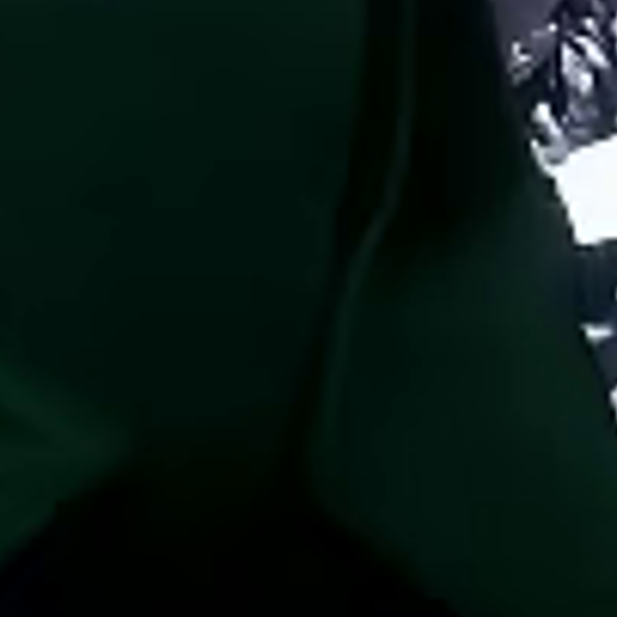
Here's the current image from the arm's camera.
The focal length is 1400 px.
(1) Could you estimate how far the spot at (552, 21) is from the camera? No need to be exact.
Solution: Roughly 10 inches
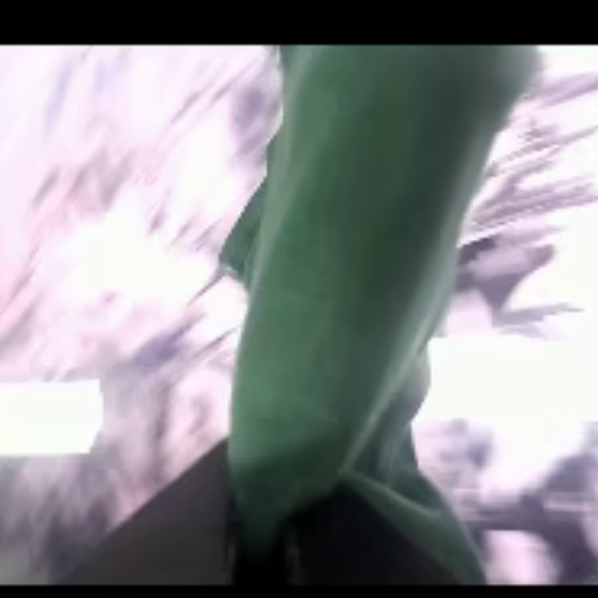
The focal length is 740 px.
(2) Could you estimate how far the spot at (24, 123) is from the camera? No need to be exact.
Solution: Roughly 23 inches
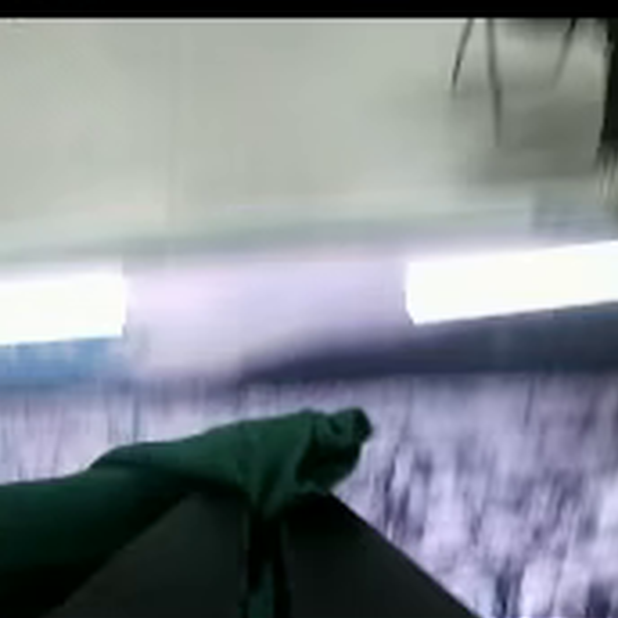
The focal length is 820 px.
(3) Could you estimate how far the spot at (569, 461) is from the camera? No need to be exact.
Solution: Roughly 33 inches
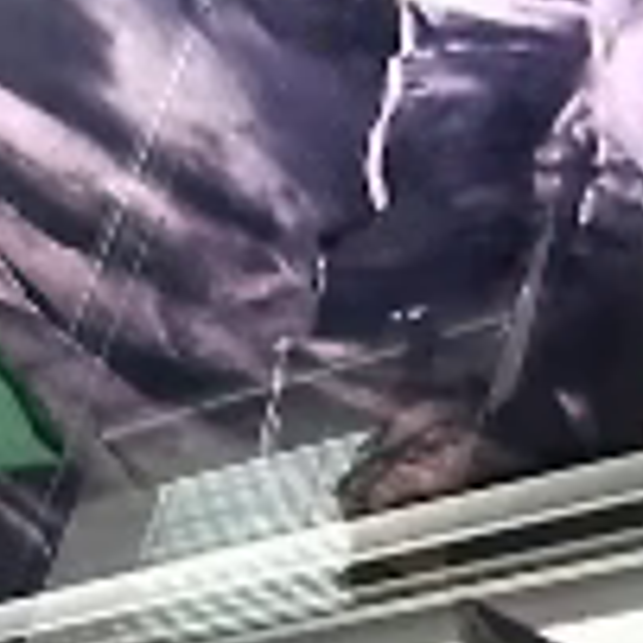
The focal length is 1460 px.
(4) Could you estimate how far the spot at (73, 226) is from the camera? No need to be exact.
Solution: Roughly 11 inches
